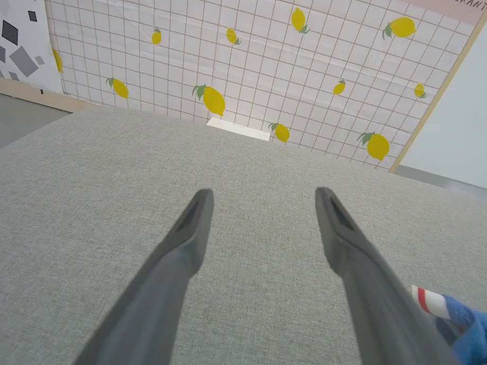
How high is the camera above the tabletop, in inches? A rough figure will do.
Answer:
7 inches.
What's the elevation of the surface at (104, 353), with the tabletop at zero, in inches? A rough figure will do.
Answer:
5 inches.
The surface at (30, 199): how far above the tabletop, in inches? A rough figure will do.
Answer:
0 inches.
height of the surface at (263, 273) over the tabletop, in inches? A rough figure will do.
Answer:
0 inches.
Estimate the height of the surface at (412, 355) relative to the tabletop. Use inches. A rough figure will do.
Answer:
5 inches.
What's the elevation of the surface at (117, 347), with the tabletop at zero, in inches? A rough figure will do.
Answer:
5 inches.
